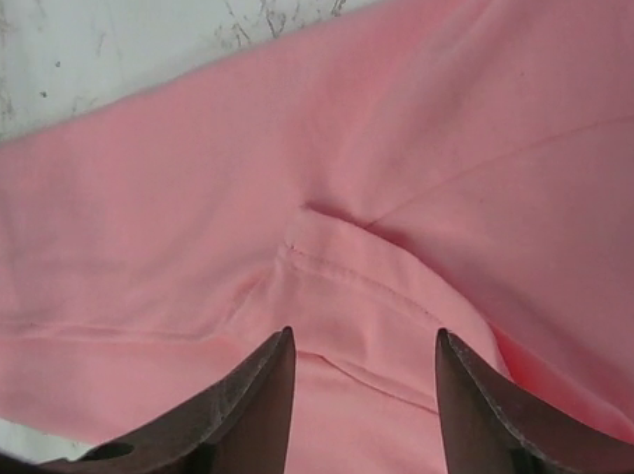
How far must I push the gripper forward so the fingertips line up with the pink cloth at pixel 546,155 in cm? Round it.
6
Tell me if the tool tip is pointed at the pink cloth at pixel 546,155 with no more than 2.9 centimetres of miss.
no
